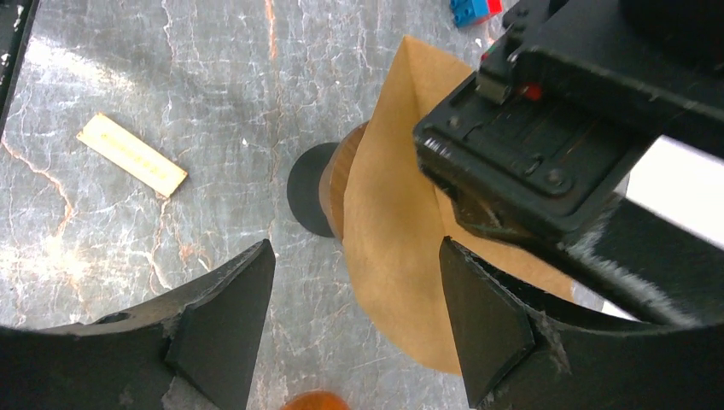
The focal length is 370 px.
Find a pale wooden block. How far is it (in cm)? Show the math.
Position in the image: (104, 136)
Endpoints: (123, 168), (141, 141)
Span in pixels = √((141 − 123)² + (168 − 141)²) = 32 px
Physical span ≈ 2.4 cm
Distance = focal length × physical span / span in pixels = 370 × 2.4 / 32 = 27.8 cm
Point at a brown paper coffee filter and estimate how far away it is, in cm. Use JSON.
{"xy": [398, 209], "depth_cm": 16.2}
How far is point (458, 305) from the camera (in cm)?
12.1
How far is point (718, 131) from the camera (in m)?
0.072
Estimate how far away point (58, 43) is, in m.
0.270
